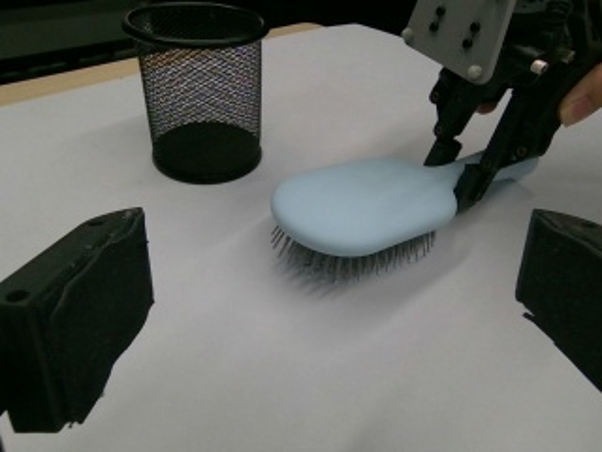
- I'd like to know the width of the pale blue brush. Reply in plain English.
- For the pale blue brush, the width is 0.073 metres.
